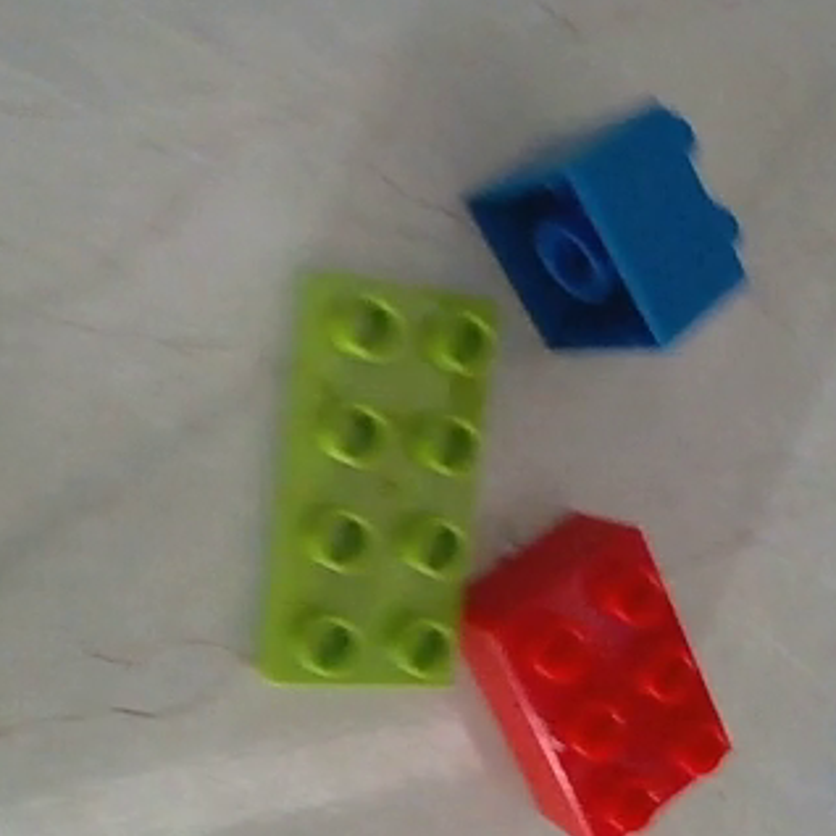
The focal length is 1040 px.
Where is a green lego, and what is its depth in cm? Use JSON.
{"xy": [387, 479], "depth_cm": 15.9}
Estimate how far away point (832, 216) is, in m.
0.203
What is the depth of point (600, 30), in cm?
17.8
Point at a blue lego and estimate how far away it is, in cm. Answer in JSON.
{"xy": [608, 261], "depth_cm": 15.5}
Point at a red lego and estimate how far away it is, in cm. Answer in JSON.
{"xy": [600, 676], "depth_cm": 16.6}
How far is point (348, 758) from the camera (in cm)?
17.4
